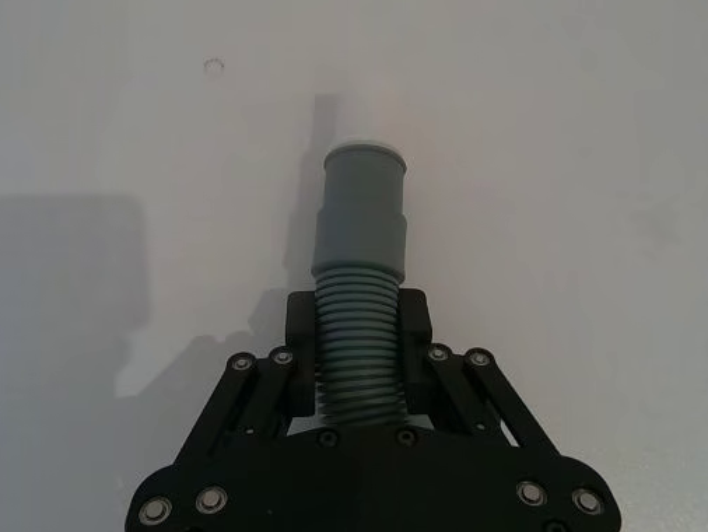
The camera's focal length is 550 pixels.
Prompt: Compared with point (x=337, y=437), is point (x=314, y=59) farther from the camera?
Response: Yes.

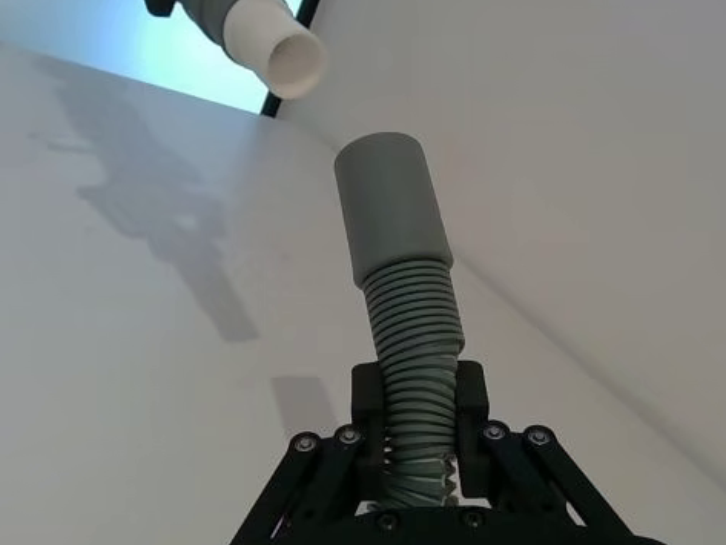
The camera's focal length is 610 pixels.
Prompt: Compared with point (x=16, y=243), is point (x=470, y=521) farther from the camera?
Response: No.

